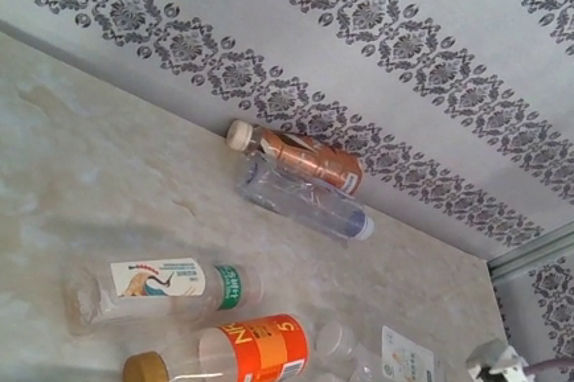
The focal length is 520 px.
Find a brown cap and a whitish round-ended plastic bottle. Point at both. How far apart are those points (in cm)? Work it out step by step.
Brown cap: at (146, 374), depth ≈ 37.1 cm
Whitish round-ended plastic bottle: at (187, 288), depth ≈ 40.4 cm
Gap in the image plane ≈ 6.4 cm
Depth gap = 40.4 - 37.1 = 3.3 cm
Straight-line distance = √(gap in the image plane² + depth gap²) = √(6.4² + 3.3²) = 7.2 cm
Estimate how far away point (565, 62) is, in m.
0.57
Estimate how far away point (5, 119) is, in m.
0.42
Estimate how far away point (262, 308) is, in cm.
52.6
